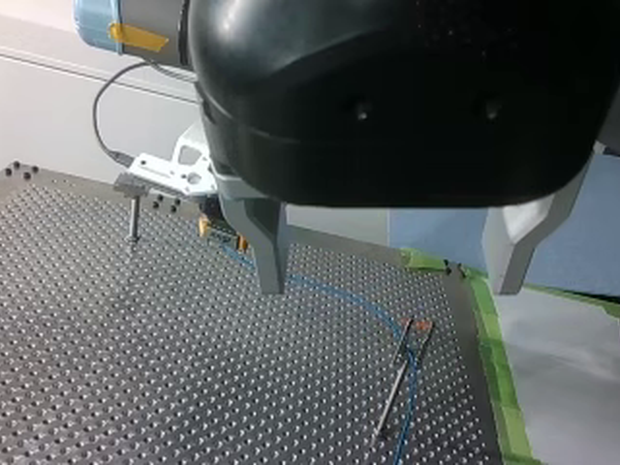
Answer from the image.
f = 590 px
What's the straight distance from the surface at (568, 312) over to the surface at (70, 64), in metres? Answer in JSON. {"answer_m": 1.210}
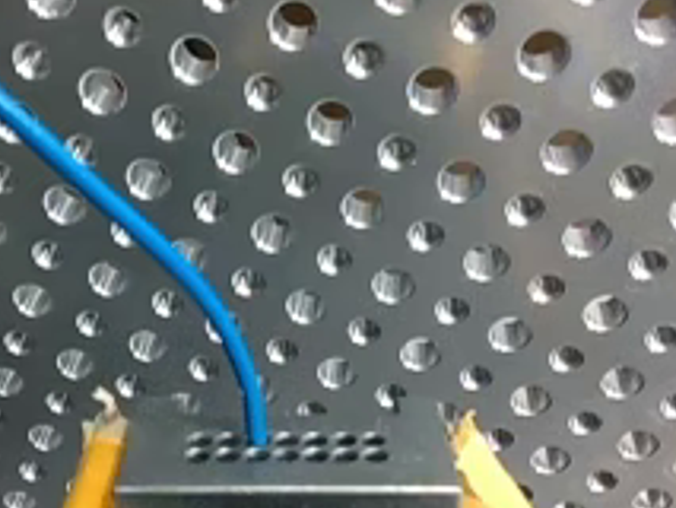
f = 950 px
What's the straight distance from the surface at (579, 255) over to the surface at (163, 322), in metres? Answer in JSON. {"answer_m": 0.092}
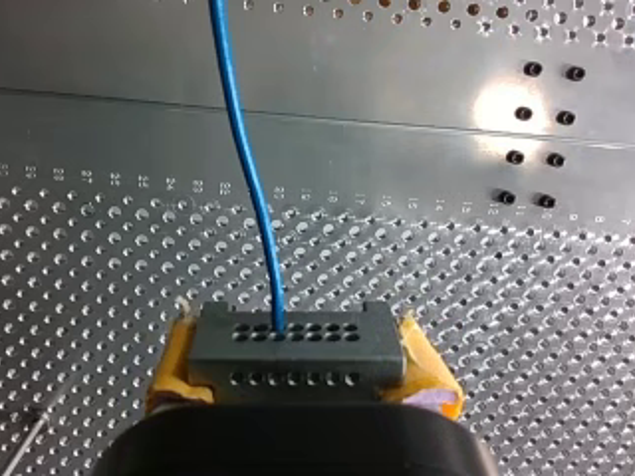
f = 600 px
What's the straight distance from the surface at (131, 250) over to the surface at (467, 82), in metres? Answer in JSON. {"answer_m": 0.272}
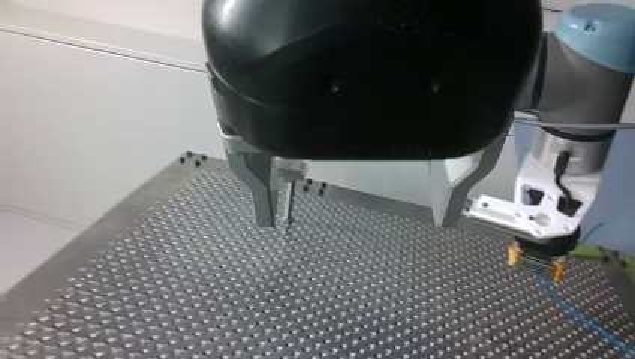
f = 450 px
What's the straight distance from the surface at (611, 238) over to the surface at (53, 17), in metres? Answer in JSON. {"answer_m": 1.685}
